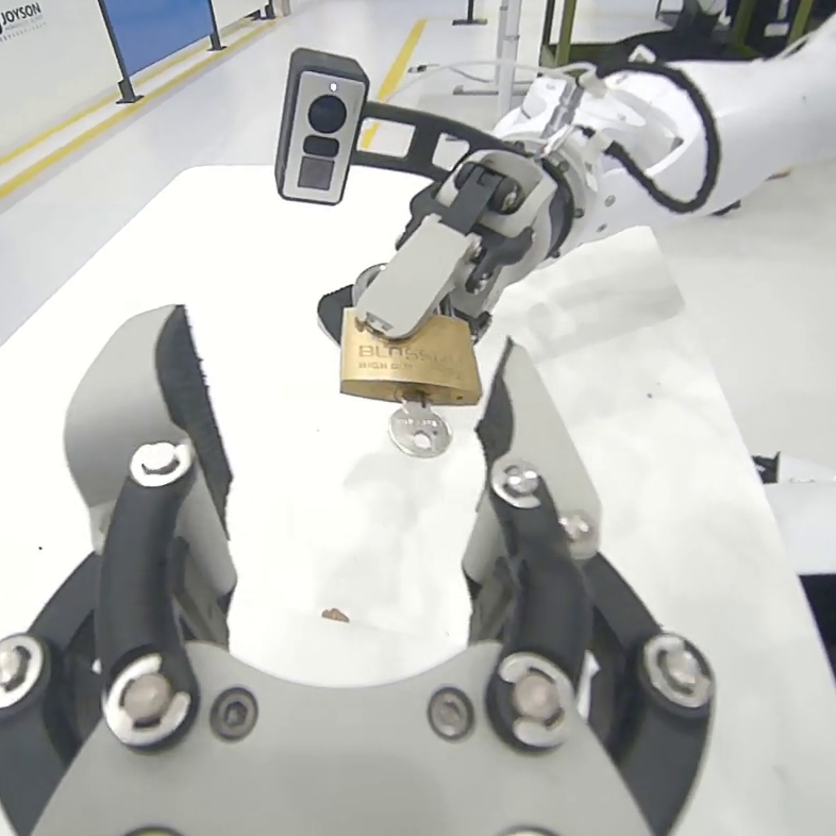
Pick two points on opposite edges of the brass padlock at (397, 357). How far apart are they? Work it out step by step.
True size ~ 4.5 cm
Edges: (341, 354), (477, 362)
Size in the image = sqrt((477 - 341)**2 + (362 - 354)**2) = 136 px
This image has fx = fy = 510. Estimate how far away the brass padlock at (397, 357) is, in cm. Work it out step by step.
Depth = focal length * true size / size in the image = 510 * 4.5 / 136 = 16.9 cm
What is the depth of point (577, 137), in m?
0.26
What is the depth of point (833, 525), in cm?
53.5
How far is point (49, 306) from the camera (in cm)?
49.1
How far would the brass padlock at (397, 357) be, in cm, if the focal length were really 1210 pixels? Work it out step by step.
Depth = focal length * true size / size in the image = 1210 * 4.5 / 136 = 40.0 cm
